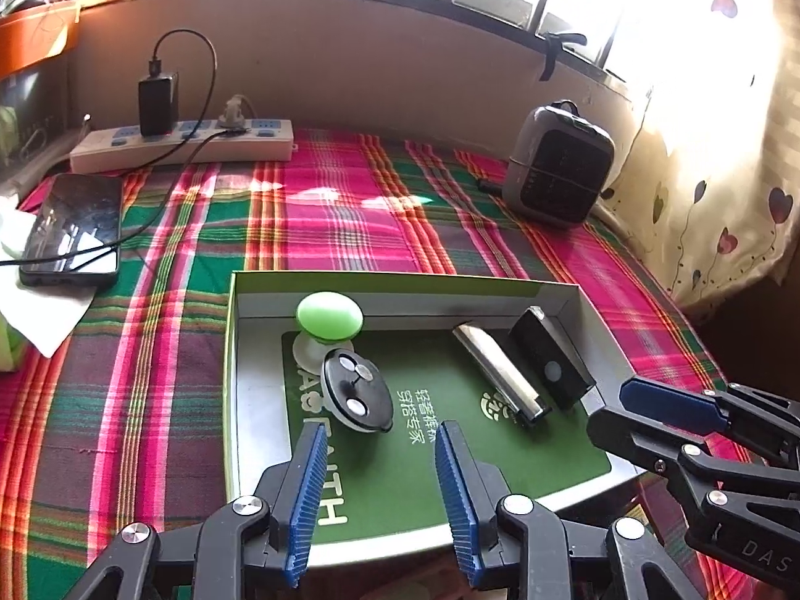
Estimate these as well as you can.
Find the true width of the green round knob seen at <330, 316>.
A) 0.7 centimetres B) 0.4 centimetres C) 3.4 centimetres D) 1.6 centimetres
C) 3.4 centimetres
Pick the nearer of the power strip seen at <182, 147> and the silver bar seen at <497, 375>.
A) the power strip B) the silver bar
B) the silver bar
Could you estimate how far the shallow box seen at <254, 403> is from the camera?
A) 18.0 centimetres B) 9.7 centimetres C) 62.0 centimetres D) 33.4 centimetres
A) 18.0 centimetres
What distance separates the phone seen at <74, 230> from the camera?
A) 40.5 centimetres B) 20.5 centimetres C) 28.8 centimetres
B) 20.5 centimetres
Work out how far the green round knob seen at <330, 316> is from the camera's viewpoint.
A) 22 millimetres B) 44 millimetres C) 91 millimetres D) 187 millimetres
D) 187 millimetres
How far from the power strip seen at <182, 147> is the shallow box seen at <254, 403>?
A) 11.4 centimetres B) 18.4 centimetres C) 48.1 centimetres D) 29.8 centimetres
D) 29.8 centimetres
